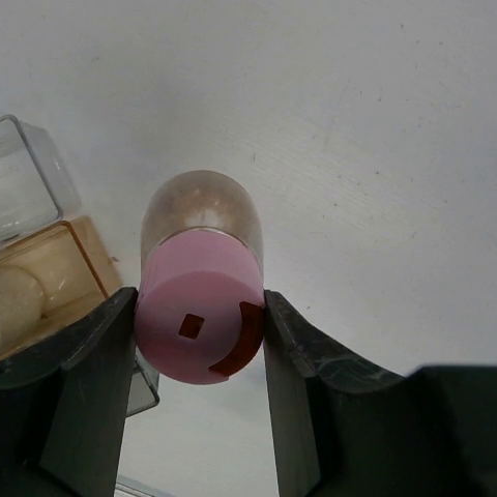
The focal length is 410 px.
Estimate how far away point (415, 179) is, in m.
0.37
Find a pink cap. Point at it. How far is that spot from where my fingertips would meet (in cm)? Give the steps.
Where the fingertips would meet: pixel (201, 298), depth ≈ 14.9 cm
Pink cap: pixel (201, 300), depth ≈ 13.0 cm
Forward = object depth − fingertip depth = 13.0 − 14.9 = -1.9 cm
Right of the fingertips ≈ 0.1 cm
Down from the fingertips ≈ -0.1 cm
Distance = √(forward² + right² + down²) = √((-1.9)² + 0.1² + (-0.1)²) = 1.9 cm
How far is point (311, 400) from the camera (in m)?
0.07
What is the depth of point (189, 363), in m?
0.14
